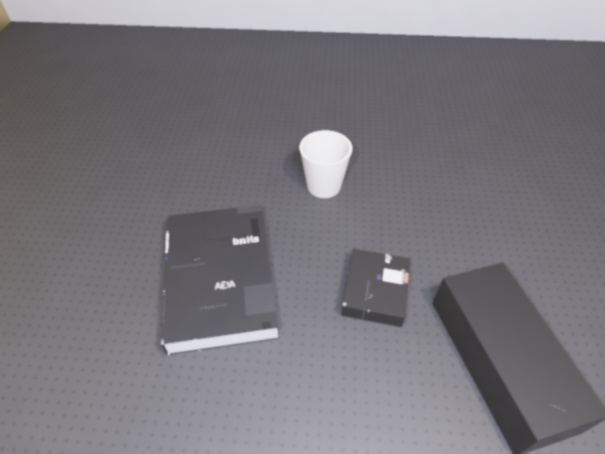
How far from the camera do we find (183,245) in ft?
1.889

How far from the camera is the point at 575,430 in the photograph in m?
0.417

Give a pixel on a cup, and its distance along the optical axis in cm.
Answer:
[325, 152], 66.8 cm

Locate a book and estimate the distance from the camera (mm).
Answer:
(216,281), 541 mm

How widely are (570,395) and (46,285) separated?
603 millimetres

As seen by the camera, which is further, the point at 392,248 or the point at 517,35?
the point at 517,35

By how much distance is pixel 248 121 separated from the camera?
0.784m

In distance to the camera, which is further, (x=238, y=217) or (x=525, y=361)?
(x=238, y=217)

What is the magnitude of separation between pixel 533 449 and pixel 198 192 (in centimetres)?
52.3

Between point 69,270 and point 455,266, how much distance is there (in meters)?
0.504

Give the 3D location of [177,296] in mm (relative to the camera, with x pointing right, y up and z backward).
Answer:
(-147, -82, -528)

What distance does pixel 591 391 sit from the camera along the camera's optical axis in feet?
1.393

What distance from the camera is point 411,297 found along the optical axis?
55.8cm

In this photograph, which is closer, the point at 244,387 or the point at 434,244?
the point at 244,387

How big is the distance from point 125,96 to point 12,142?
0.202 meters

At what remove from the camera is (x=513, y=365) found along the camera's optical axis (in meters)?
0.441

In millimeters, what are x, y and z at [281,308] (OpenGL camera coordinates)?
(-26, -100, -548)

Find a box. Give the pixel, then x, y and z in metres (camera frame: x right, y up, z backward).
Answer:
(376,288), at (0.089, -0.073, -0.537)

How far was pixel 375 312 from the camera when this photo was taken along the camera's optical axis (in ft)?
1.699

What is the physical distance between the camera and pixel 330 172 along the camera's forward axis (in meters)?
0.617
